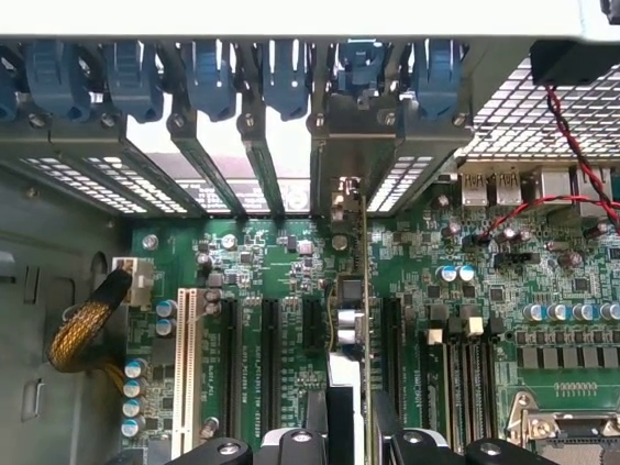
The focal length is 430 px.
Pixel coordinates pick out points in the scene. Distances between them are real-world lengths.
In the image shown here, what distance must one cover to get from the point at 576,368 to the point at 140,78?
238 mm

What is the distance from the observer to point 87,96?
0.396 feet

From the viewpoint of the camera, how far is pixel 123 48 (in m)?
0.110

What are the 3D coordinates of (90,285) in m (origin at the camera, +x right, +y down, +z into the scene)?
(-0.104, 0.025, 0.205)

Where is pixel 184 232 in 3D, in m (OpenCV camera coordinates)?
(-0.067, 0.000, 0.233)

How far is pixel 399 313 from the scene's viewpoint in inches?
8.71

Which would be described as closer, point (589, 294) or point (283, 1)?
point (283, 1)

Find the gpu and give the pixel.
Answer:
[351,323]

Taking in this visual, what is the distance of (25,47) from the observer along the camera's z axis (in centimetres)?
11.2

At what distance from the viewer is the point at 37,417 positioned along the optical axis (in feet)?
0.536

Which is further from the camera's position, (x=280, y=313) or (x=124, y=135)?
(x=280, y=313)

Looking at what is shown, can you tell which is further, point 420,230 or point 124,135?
point 420,230

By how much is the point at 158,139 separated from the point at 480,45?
0.096 m

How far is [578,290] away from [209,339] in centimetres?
19.6

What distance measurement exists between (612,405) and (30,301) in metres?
0.272

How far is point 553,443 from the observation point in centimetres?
21.1

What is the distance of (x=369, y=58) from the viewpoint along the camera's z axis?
0.115 m

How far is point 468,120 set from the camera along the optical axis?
126 mm
